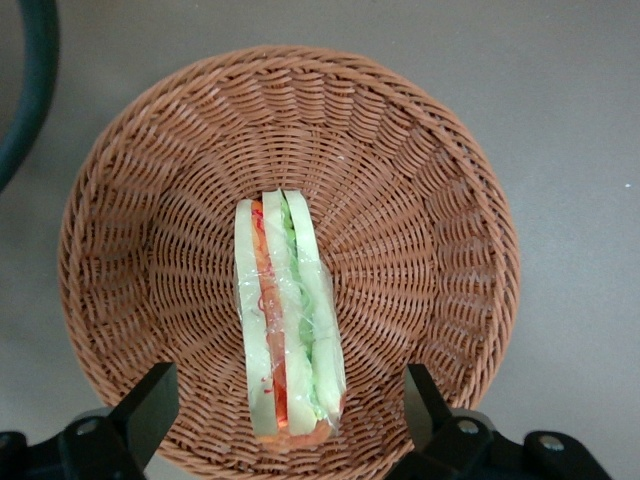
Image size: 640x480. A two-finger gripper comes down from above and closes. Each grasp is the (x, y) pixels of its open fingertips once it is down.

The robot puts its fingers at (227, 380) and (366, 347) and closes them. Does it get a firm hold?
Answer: Yes

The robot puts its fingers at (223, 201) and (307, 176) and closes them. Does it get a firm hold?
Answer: No

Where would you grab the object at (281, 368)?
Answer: [[227, 389], [363, 335]]

